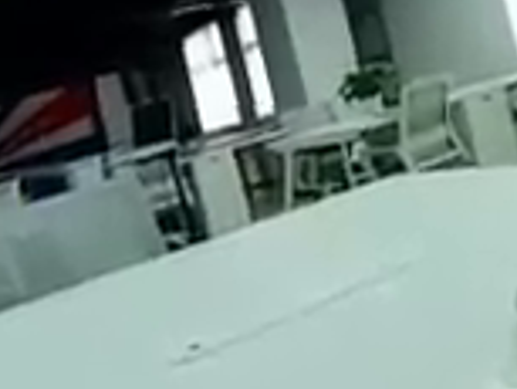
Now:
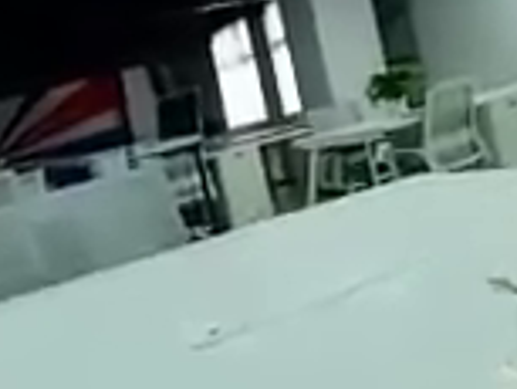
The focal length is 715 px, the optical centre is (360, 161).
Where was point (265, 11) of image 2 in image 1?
[236, 14]
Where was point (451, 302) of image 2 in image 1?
[437, 308]
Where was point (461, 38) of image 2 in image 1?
[433, 35]
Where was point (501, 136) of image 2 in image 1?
[477, 133]
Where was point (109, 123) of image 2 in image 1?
[84, 131]
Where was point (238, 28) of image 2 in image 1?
[209, 32]
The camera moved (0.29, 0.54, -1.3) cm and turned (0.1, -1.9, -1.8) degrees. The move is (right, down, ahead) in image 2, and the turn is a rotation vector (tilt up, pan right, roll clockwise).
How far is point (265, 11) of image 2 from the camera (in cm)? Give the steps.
In image 1: (236, 14)
Lens distortion: small
Without the rotation = (236, 14) rotated by (-0.1, 1.9, 1.8) degrees = (265, 13)
Shift in y = 13 - 11 = 2 px, too small to triangulate
Estimated depth ≈ 569.7 cm
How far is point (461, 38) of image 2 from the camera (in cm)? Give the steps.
In image 1: (433, 35)
Lens distortion: small
Without the rotation = (433, 35) rotated by (-0.1, 1.9, 1.8) degrees = (461, 39)
Shift in y = 39 - 38 = 1 px, too small to triangulate
Estimated depth ≈ 594.8 cm
